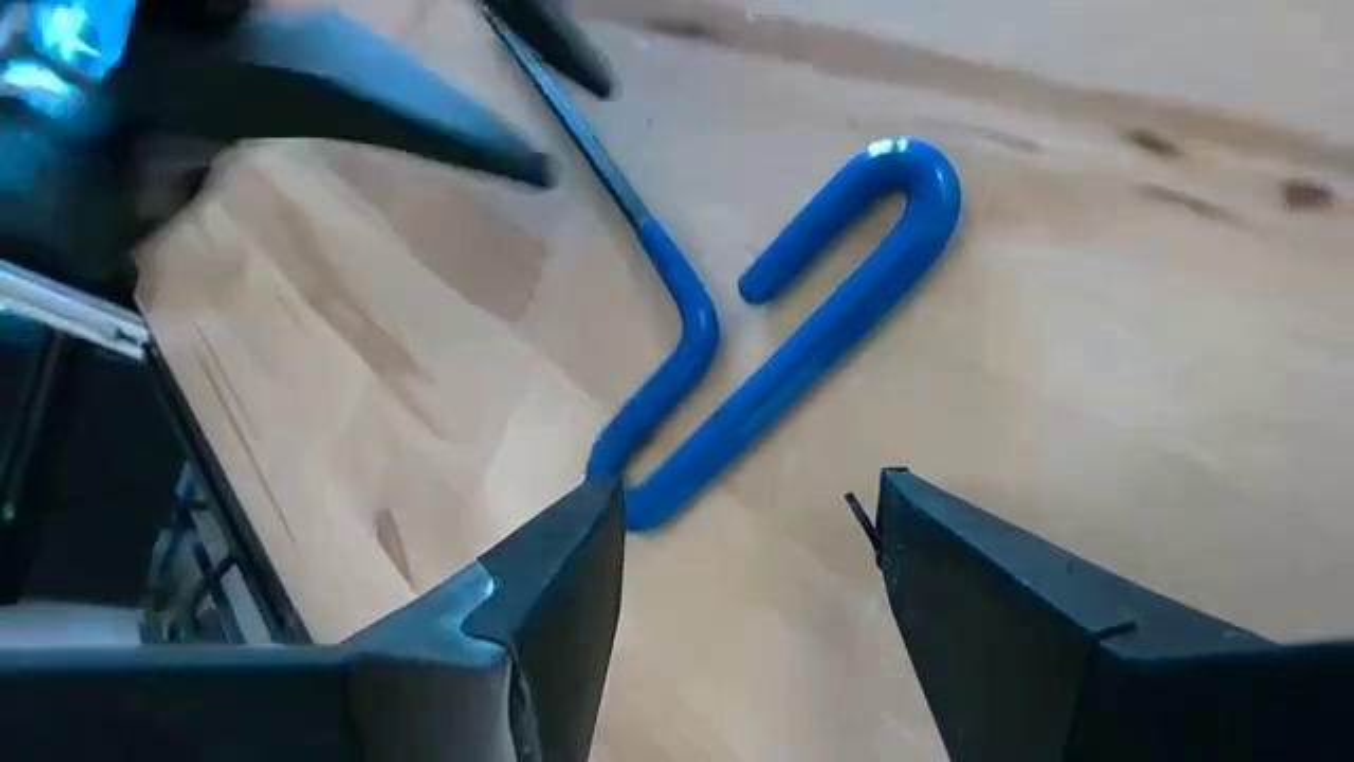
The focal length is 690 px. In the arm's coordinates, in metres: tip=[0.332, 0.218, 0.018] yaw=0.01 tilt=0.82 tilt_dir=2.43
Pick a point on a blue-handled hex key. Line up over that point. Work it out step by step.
Blue-handled hex key: pixel (680, 373)
Spot straight below the gripper: (839, 495)
Error right in the image ~ -0.036 m
Error up in the image ~ 0.026 m
Image right, in the arm's axes = (cos(yaw), sin(yaw)) = (cos(0.01), sin(0.01)) = (1.000, 0.010)
Image up, in the arm's axes = (-sin(yaw), cos(yaw)) = (-0.010, 1.000)
Move = error right * image right + error up * image up = -0.036 * (1.000, 0.010) + 0.026 * (-0.010, 1.000) = (-0.036, 0.026) m
New position = tip + move = (0.332, 0.218) + (-0.036, 0.026) = (0.296, 0.244) m
Length of the move = sqrt((-0.036)**2 + 0.026**2) = 0.044 m
Lined up before moving (within 0.02 m)? 0.044 >= 0.02, so no
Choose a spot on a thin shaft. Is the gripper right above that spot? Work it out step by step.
Thin shaft: pixel (618, 187)
Spot straight below the gripper: (839, 495)
Error right in the image ~ -0.059 m
Error up in the image ~ 0.079 m
Image right, in the arm's axes = (cos(yaw), sin(yaw)) = (cos(0.01), sin(0.01)) = (1.000, 0.010)
Image up, in the arm's axes = (-sin(yaw), cos(yaw)) = (-0.010, 1.000)
Move = error right * image right + error up * image up = -0.059 * (1.000, 0.010) + 0.079 * (-0.010, 1.000) = (-0.060, 0.078) m
New position = tip + move = (0.332, 0.218) + (-0.060, 0.078) = (0.272, 0.296) m
Length of the move = sqrt((-0.060)**2 + 0.078**2) = 0.098 m
Lined up (within 0.02 m)? 0.098 >= 0.02, so no
